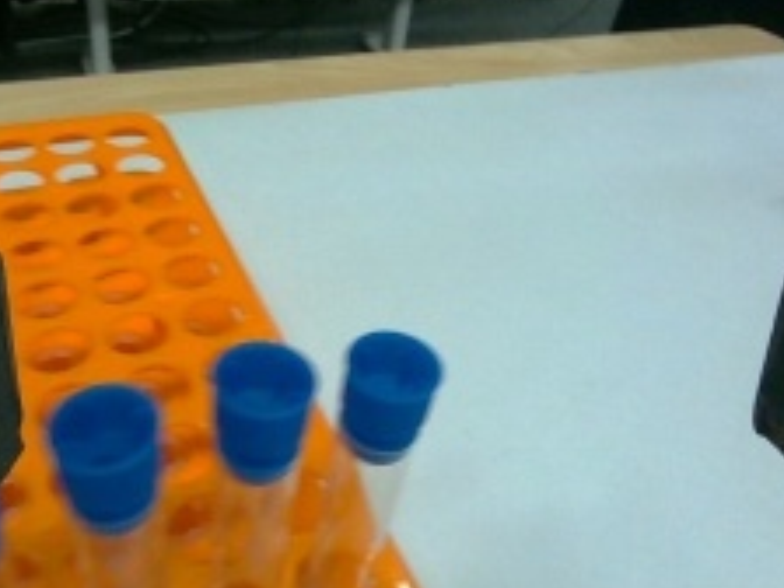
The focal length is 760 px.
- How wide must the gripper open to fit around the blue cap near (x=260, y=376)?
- It measures about 13 millimetres.
